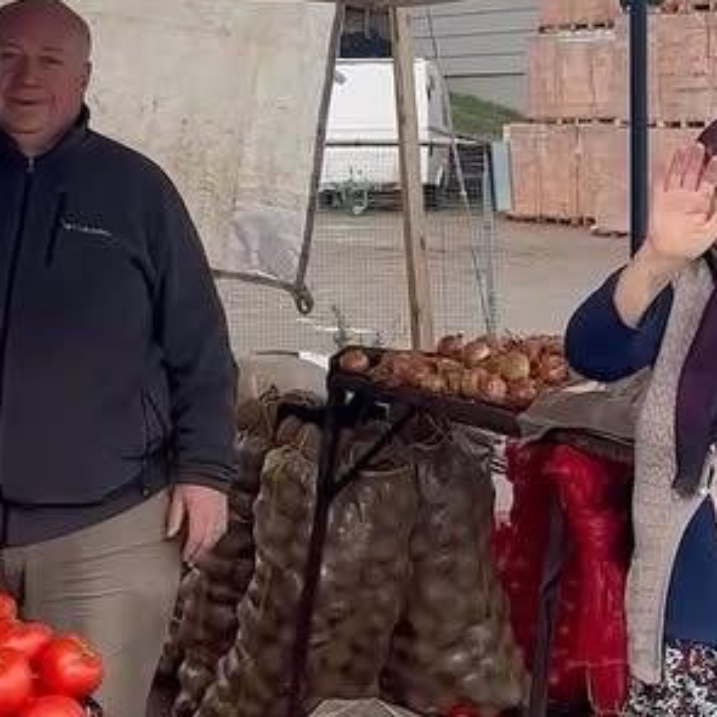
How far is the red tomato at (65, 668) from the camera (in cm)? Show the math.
Endpoints: (36, 668), (102, 668)
Real size: about 8.4 cm
Size in the image = 102 - 36 = 66 px
Focal length: about 1900 px
Depth = focal length * real size / size in the image = 1900 * 8.4 / 66 = 241.8 cm
